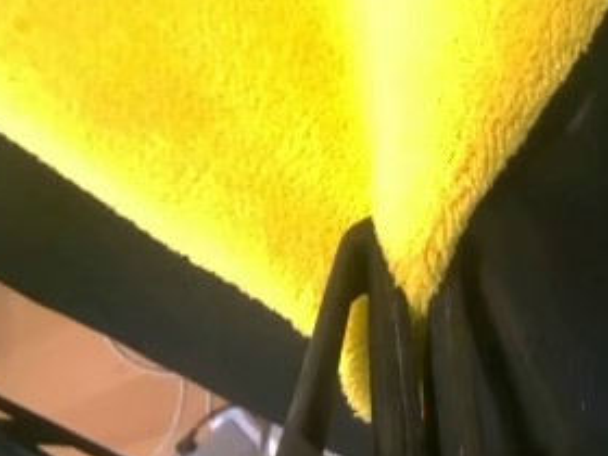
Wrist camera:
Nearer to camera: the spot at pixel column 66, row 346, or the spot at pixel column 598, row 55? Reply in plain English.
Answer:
The spot at pixel column 598, row 55 is closer.
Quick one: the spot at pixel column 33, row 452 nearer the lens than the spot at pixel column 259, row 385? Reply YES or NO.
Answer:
NO
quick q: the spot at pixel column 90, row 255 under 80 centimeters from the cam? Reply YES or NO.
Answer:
YES
